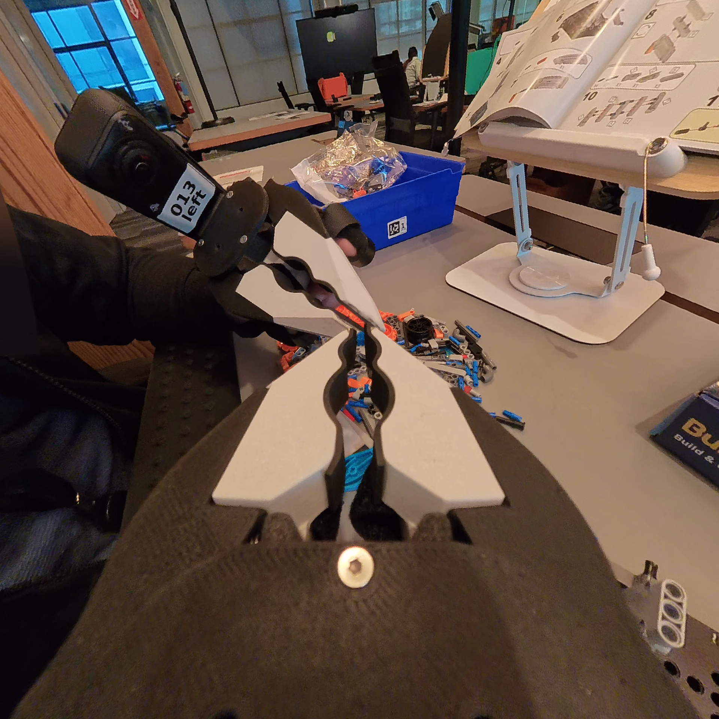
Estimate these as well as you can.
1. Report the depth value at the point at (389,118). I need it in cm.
249.8 centimetres
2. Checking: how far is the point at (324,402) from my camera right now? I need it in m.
0.089 metres
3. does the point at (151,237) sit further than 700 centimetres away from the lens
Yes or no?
No
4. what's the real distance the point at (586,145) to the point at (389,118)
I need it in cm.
288.8 centimetres
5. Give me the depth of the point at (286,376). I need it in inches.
3.9 inches
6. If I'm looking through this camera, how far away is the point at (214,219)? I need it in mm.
216 millimetres
